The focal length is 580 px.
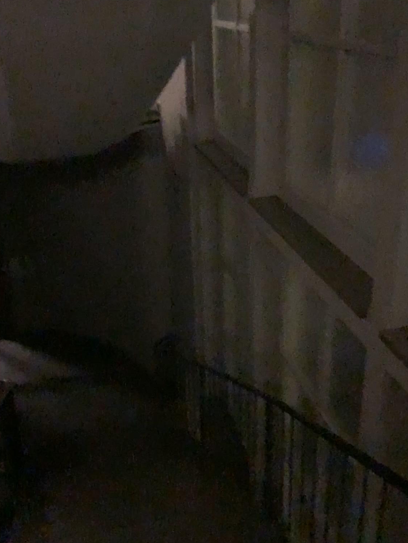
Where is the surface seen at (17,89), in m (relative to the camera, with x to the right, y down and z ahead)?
(-1.17, -1.14, 3.57)

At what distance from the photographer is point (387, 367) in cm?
229

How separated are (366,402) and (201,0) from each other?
7.07 ft

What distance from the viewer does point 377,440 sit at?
8.26ft

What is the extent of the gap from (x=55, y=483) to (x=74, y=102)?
9.66 ft

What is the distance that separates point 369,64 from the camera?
2.20 metres

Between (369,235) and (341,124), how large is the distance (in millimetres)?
622

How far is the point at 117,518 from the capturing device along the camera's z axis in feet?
12.7

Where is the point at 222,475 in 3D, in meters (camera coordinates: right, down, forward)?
(0.14, 1.55, 4.48)

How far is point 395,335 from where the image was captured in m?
2.27

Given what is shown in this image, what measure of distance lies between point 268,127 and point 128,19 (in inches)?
42.6

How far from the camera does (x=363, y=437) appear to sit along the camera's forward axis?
253 centimetres

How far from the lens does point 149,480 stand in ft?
14.8

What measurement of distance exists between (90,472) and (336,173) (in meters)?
3.33

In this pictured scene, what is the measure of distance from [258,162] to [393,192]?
5.21 feet

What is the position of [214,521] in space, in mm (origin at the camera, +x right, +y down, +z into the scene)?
(69, 1556, 3700)

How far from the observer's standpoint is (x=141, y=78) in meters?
3.83

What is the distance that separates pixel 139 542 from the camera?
11.4 feet
